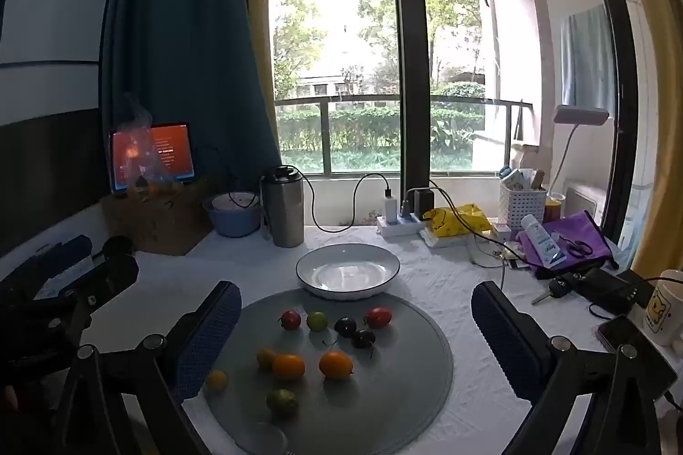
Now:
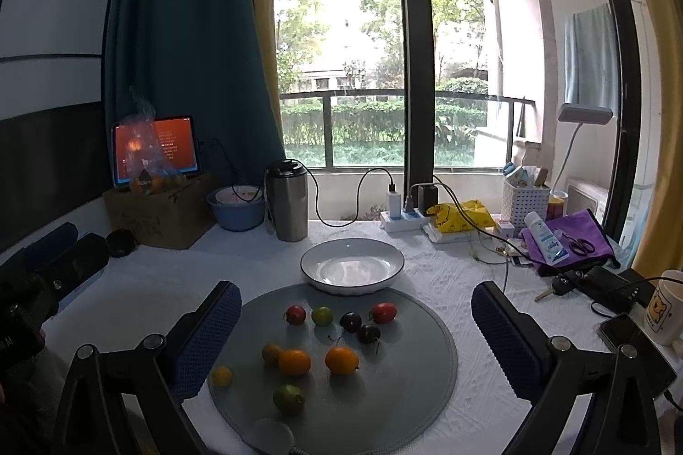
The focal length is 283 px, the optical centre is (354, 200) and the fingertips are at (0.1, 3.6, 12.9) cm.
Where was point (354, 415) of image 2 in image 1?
[348, 419]
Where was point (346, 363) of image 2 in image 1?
[340, 368]
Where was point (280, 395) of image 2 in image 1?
[274, 399]
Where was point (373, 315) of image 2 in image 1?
[368, 320]
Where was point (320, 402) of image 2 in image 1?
[313, 406]
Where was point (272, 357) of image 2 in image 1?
[267, 362]
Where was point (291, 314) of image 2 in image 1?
[286, 319]
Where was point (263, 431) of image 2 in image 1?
[256, 435]
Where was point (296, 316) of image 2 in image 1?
[291, 321]
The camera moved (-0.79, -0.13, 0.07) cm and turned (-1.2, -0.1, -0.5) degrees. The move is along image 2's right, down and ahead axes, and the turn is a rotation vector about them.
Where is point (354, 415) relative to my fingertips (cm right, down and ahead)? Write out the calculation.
Same point in image 1: (348, 419)
Lens distortion: too large to triangulate
Depth by eye ~ 22.6 cm
Right of the camera ~ 0.0 cm
Down from the camera ~ 21.8 cm
From the fingertips = (right, down, depth) - fingertips = (0.0, 21.8, 22.6) - (0.1, 3.6, 12.9) = (-0.1, 18.2, 9.7) cm
Is that point where the fingertips would close? no
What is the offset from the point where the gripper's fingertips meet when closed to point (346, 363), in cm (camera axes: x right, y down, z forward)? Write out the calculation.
Same point in image 1: (340, 368)
Lens distortion: too large to triangulate
Depth by eye ~ 27.1 cm
Right of the camera ~ -0.9 cm
Down from the camera ~ 17.8 cm
From the fingertips = (right, down, depth) - fingertips = (-0.9, 17.8, 27.1) - (0.1, 3.6, 12.9) = (-1.0, 14.2, 14.2) cm
Is that point where the fingertips would close? no
